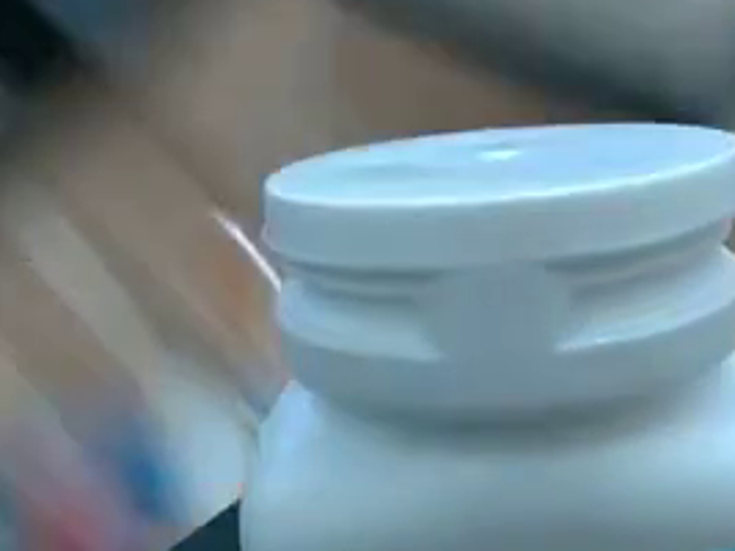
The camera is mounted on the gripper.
Operator: For this image, is pixel [139, 84] less than 40 centimeters away from the camera?
Robot: No.
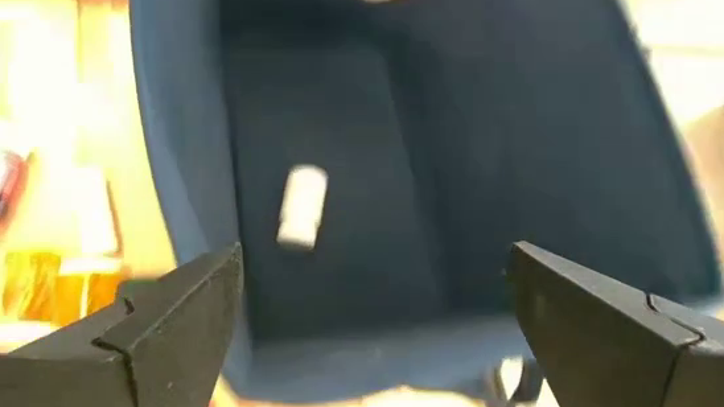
Operator: For this image, is pixel [317, 93] less than 30 centimeters away from the camera?
Robot: No.
